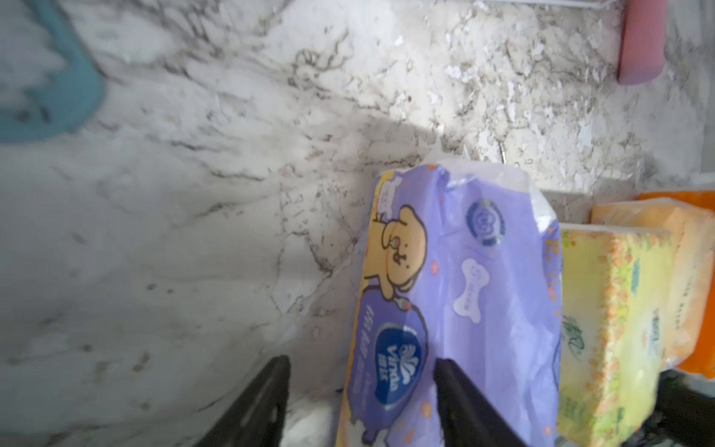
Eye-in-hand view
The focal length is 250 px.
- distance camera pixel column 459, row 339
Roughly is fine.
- 9 cm.
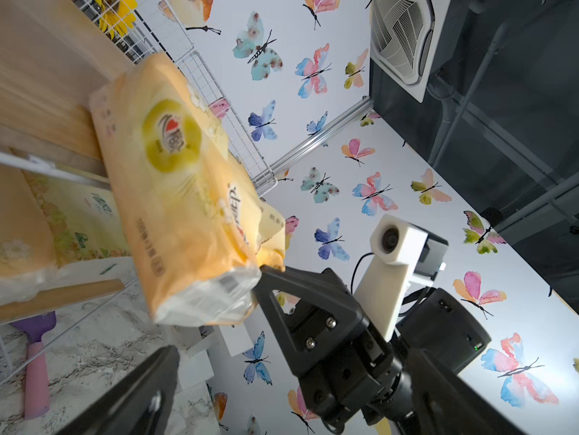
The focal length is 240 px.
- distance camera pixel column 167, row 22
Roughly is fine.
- 49 cm.
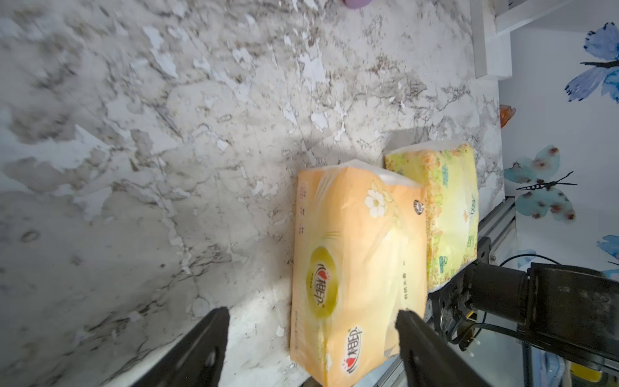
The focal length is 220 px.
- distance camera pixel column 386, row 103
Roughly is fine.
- 22 cm.
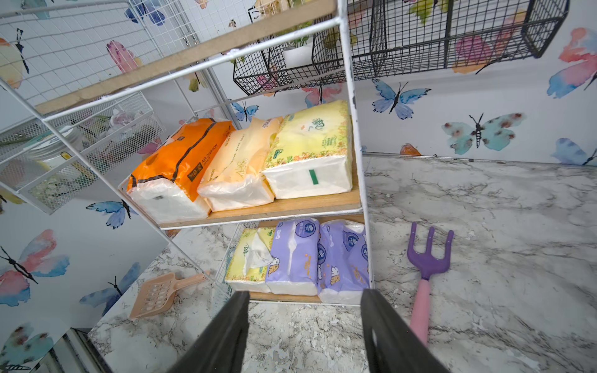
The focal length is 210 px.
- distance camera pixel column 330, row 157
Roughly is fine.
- 20 cm.
